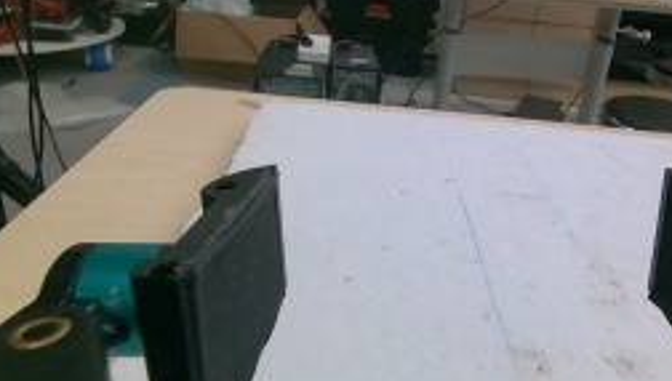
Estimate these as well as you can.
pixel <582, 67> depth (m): 2.00
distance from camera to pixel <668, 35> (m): 2.58
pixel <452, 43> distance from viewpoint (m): 1.82
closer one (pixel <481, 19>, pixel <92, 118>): pixel <92, 118>
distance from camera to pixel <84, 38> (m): 2.52
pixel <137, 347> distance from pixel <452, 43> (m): 1.85
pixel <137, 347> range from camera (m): 0.08
